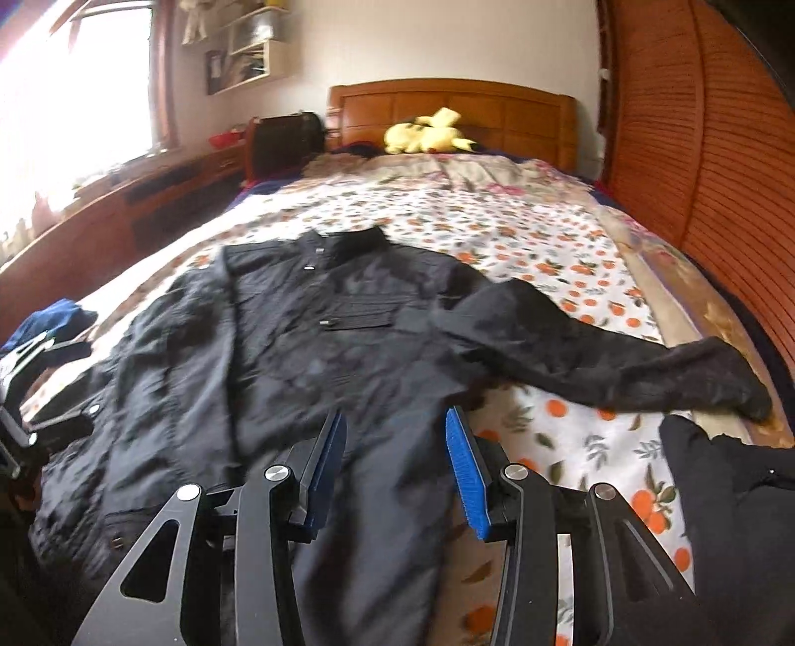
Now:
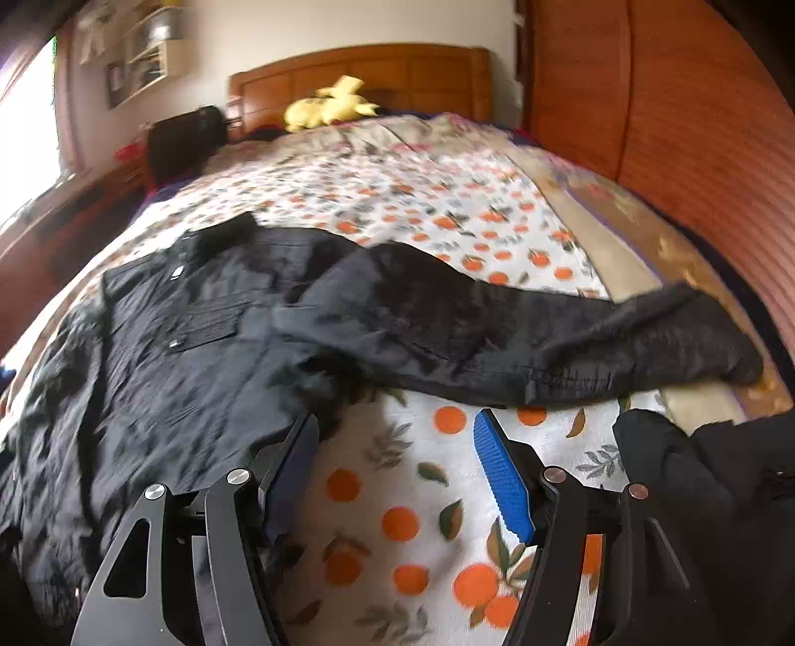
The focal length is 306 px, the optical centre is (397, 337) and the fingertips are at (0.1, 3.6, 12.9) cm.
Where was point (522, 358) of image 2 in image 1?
[605, 373]
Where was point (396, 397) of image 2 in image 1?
[522, 388]
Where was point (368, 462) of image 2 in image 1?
[505, 427]
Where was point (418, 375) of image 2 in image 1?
[545, 373]
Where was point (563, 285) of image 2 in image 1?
[632, 331]
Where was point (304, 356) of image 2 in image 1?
[465, 349]
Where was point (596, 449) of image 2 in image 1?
[646, 441]
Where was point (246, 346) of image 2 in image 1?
[405, 335]
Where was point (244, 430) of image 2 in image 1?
[420, 392]
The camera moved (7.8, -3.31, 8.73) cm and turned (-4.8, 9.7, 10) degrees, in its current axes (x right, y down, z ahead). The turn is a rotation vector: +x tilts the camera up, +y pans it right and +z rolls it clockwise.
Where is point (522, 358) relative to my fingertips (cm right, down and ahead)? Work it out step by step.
In image 1: (605, 373)
Lens distortion: noticeable, but triangulation still works here
Corrected for the turn = (605, 373) rotated by (4.8, -9.7, -10) degrees = (537, 316)
Parallax in y = 316 - 358 = -42 px
Pixels from centre = 316 - 337 = -21 px
Depth = (focal length * move down - pixels from centre * move ahead) / parallax = (306 * (-3.31) - (-21) * 8.73) / (-42) = (-1012.86 - (-183.33)) / (-42) = -829.53 / (-42) = 19.8 cm
Right of the camera ~ 8.6 cm
Down from the camera ~ 1.4 cm
Offset = (right, down, depth) - fingertips = (8.6, 1.4, 19.8) - (0.1, 3.6, 12.9) = (8.5, -2.2, 6.9) cm
Is that point where the fingertips would close? no
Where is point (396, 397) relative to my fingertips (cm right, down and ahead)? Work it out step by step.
In image 1: (522, 388)
Lens distortion: too large to triangulate
Estimated depth ~ 20.7 cm
Right of the camera = (x - centre x) * depth / focal length = (396 - 397) * 20.7 / 306 = -0.1 cm
Down from the camera = (y - centre y) * depth / focal length = (397 - 337) * 20.7 / 306 = 4.1 cm
Offset = (right, down, depth) - fingertips = (-0.1, 4.1, 20.7) - (0.1, 3.6, 12.9) = (-0.2, 0.5, 7.8) cm
Is that point where the fingertips would close? no
